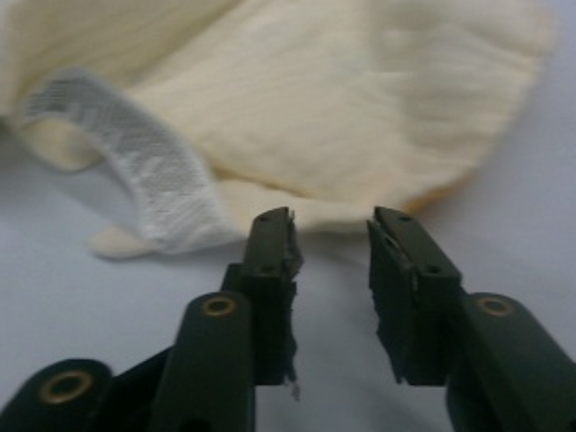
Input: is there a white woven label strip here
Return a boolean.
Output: true
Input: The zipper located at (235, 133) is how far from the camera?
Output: no zipper in this image
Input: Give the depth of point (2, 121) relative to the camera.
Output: 19.1 cm
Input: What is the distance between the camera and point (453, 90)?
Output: 13.4 cm
